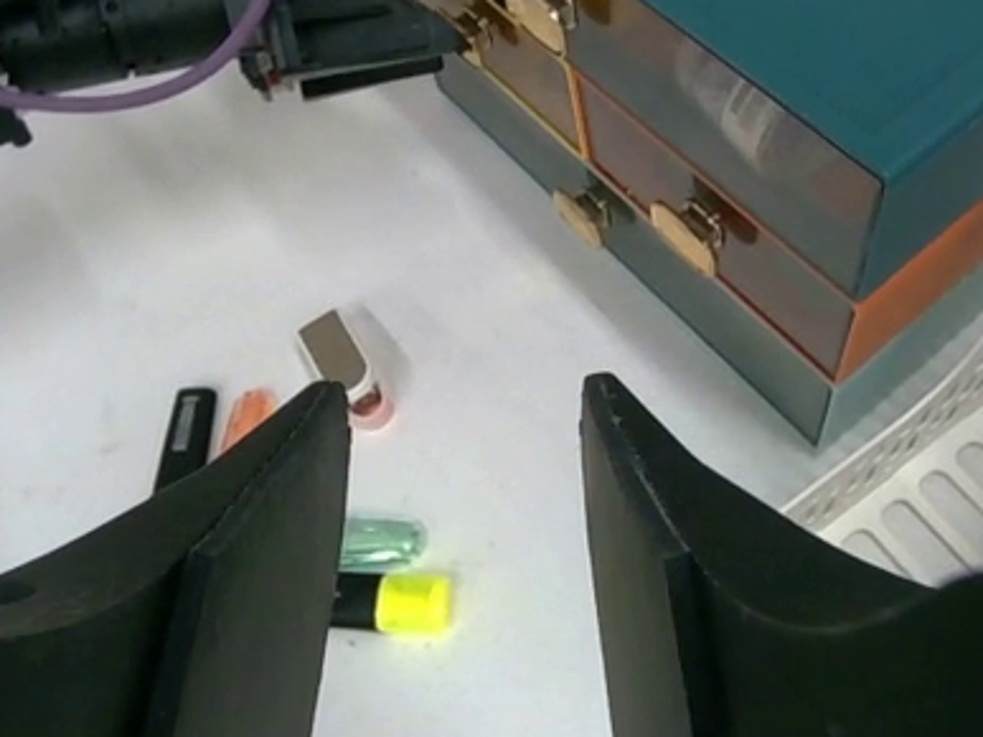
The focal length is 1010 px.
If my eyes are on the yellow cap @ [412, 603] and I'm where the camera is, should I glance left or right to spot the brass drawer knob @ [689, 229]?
Right.
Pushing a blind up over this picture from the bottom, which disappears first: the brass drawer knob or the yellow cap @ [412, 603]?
The yellow cap.
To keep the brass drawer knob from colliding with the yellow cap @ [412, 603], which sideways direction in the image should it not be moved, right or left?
Left.
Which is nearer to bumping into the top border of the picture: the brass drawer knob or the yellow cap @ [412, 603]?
The brass drawer knob.
